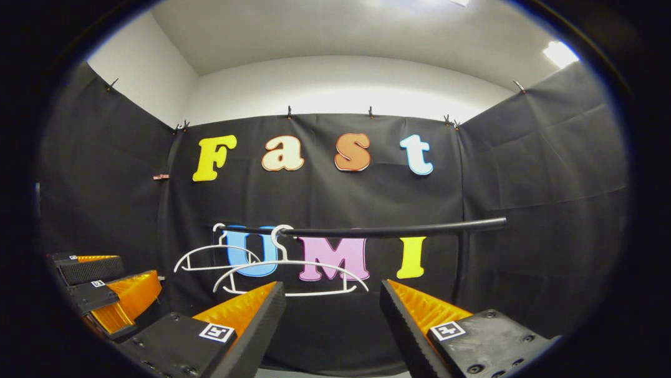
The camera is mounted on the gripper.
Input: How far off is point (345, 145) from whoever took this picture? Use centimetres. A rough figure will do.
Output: 111 centimetres
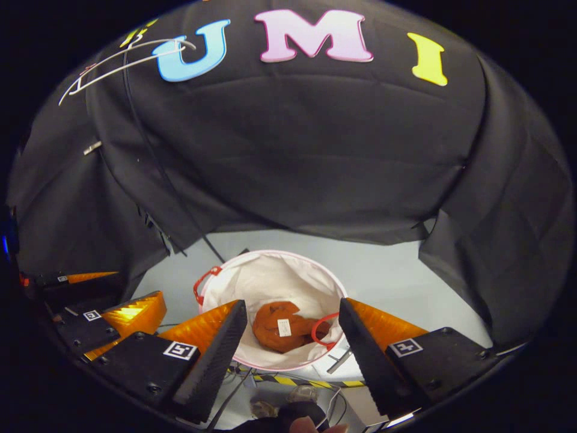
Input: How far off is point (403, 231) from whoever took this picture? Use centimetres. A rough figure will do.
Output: 113 centimetres
